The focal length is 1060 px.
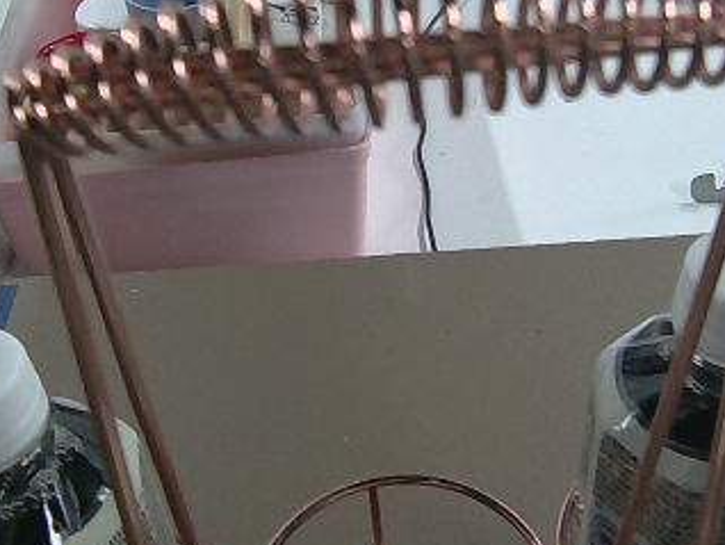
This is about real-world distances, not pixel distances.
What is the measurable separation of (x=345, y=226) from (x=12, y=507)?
45.4cm

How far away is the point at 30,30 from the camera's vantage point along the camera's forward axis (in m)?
0.753

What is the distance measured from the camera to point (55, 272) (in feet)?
0.436

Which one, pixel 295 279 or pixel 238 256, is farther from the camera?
pixel 238 256

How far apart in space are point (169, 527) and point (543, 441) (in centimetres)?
22.5

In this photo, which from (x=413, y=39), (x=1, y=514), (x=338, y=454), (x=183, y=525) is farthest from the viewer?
(x=338, y=454)

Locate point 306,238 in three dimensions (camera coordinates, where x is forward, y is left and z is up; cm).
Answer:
(68.0, 3.6, 2.2)

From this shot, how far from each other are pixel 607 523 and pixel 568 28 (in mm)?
184

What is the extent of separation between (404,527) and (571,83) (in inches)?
13.58

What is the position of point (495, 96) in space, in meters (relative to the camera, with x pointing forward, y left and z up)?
(0.119, -0.015, 0.020)

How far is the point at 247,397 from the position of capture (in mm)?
500

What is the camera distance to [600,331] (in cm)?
51.4

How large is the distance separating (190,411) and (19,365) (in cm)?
27.1

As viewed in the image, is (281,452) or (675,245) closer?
(281,452)

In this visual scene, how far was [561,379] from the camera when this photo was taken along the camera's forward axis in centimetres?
49.4

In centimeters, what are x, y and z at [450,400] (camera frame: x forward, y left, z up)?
(49.0, -4.0, -5.8)

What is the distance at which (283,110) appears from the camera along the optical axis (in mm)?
117

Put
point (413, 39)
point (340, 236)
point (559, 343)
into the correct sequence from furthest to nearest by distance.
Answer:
point (340, 236) → point (559, 343) → point (413, 39)

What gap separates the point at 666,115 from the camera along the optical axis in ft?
2.651

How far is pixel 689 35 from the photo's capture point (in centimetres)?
11.7

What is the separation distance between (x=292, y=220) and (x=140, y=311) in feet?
0.491

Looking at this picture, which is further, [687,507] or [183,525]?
[687,507]

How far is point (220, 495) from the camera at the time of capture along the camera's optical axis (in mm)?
460
